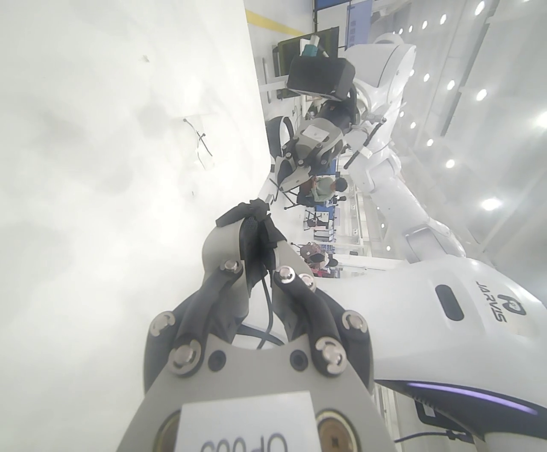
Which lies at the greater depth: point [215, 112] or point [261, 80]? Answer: point [261, 80]
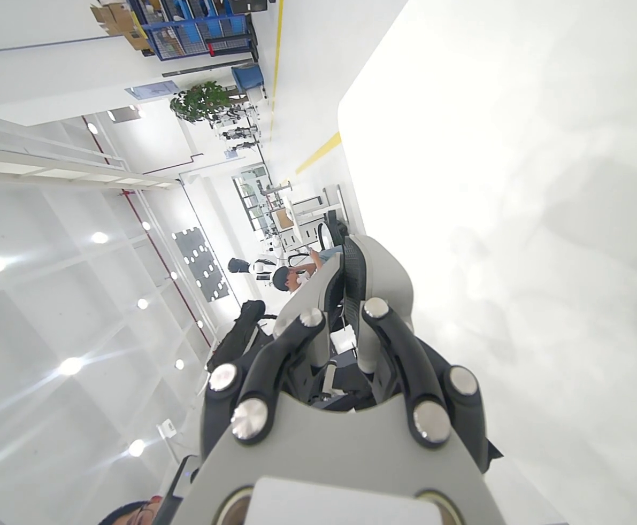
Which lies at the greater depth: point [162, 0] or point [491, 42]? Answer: point [162, 0]
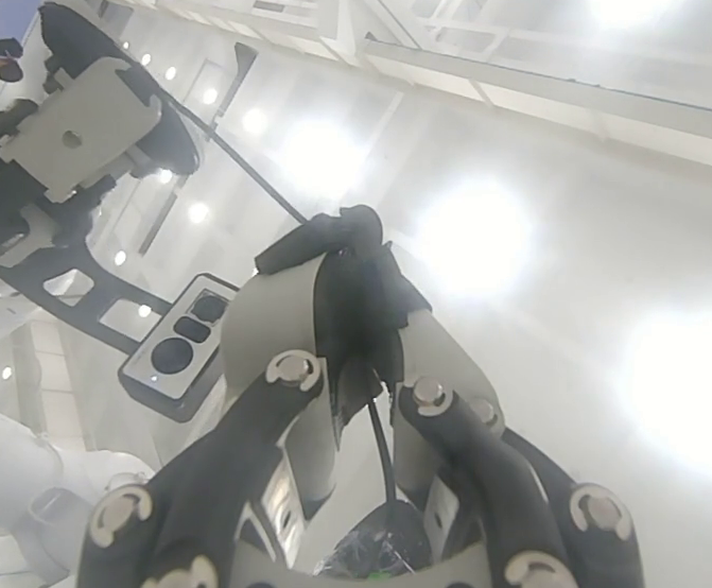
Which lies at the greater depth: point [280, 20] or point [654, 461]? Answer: point [280, 20]
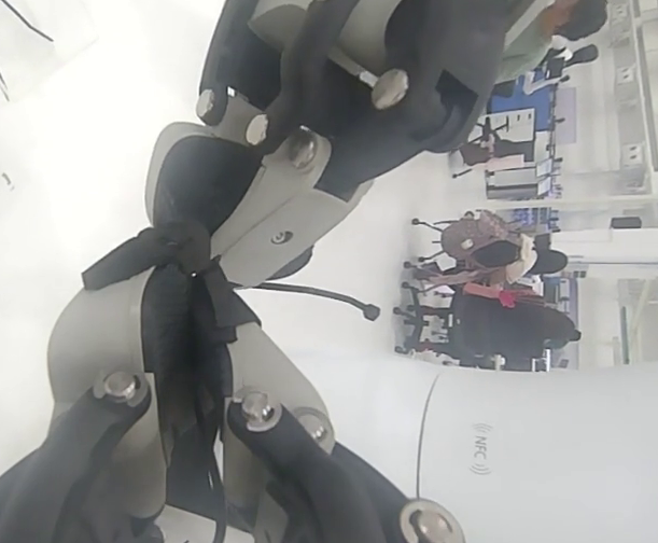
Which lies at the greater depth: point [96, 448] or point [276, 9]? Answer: point [276, 9]
